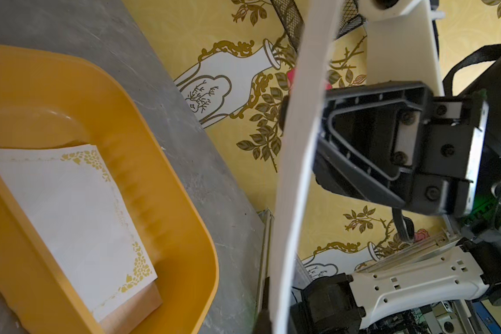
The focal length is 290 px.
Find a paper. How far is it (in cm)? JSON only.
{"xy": [59, 182], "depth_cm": 24.8}
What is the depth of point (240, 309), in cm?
43.6
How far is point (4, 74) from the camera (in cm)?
20.8
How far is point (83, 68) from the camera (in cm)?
26.7
